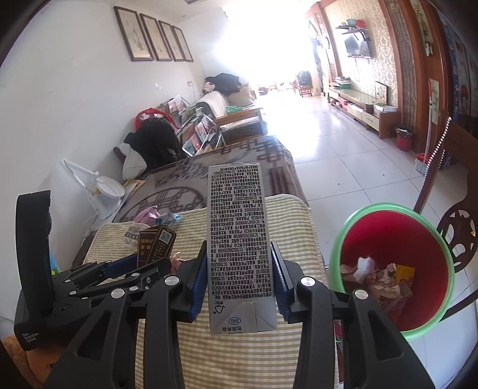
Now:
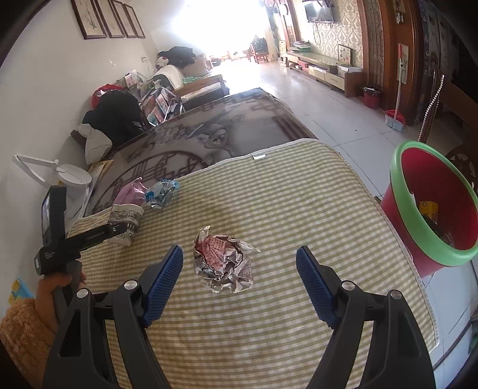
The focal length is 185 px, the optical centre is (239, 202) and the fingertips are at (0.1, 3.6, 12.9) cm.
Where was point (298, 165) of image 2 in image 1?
[267, 218]
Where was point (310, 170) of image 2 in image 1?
[274, 224]
